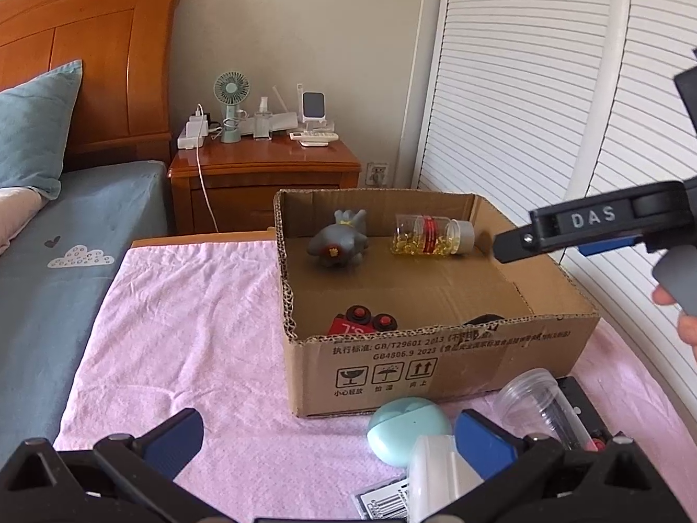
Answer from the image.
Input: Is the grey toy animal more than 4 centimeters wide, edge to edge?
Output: Yes
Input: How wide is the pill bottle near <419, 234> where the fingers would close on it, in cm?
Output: 4.3 centimeters
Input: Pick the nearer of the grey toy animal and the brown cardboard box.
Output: The brown cardboard box
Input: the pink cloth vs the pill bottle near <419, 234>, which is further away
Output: The pill bottle
